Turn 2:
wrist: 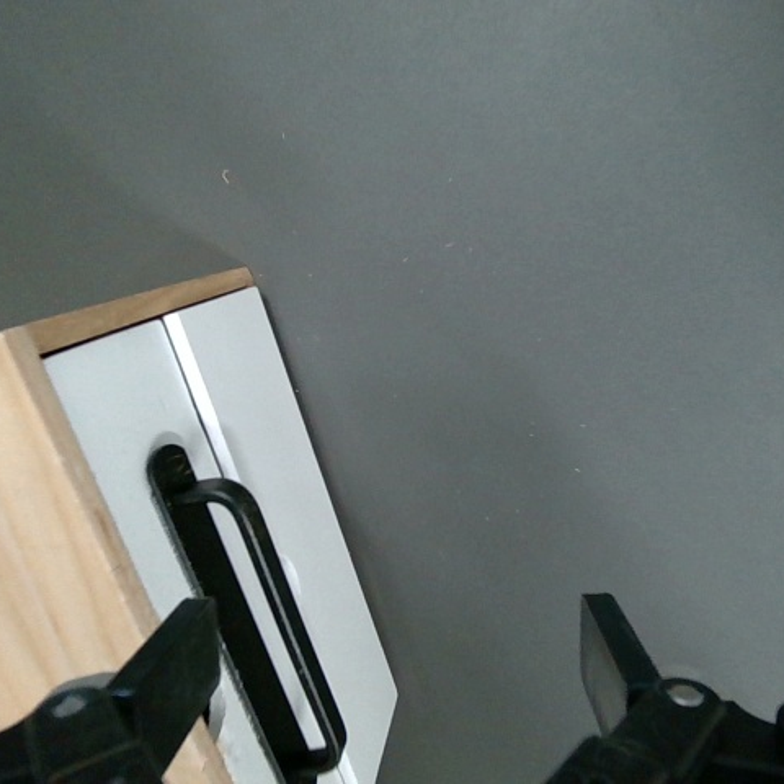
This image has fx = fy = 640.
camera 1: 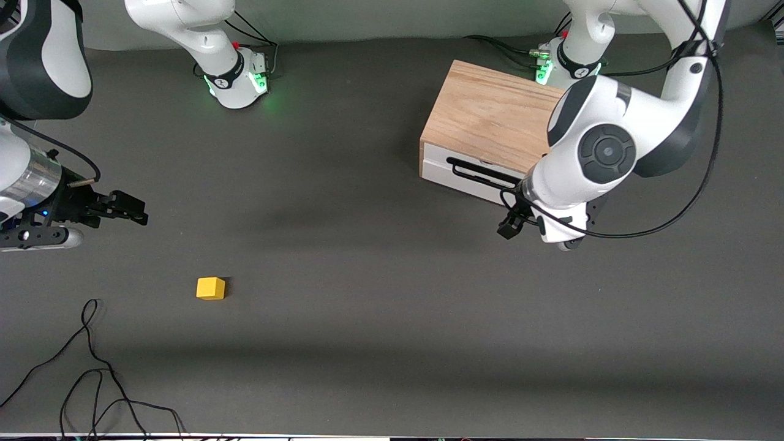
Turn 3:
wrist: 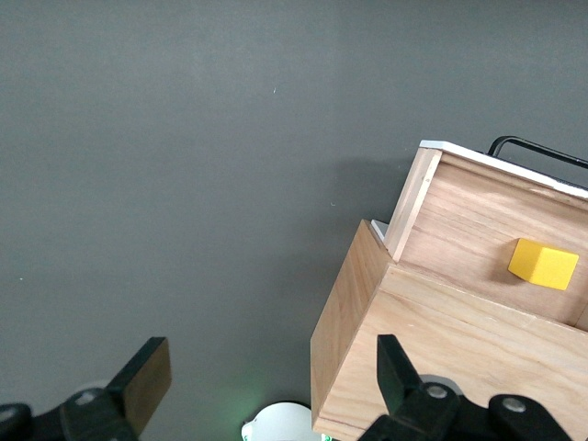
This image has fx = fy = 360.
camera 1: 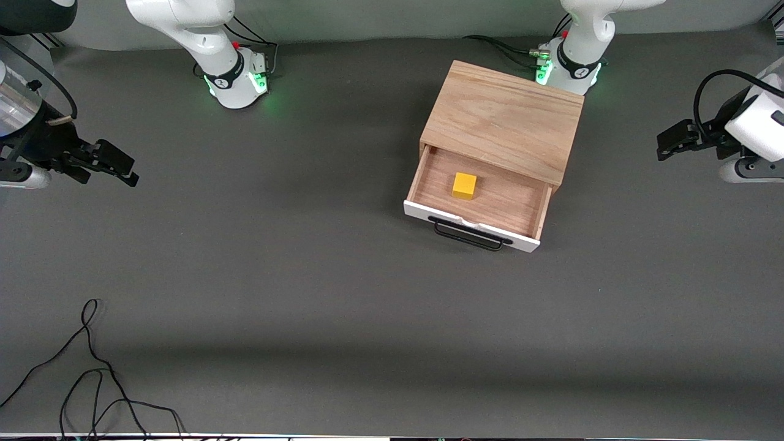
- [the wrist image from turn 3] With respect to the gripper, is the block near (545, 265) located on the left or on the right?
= right
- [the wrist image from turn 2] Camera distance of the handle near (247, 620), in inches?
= 11.9
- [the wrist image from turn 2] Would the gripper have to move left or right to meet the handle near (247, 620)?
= left
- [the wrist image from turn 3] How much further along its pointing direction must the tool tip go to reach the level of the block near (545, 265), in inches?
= 11.1
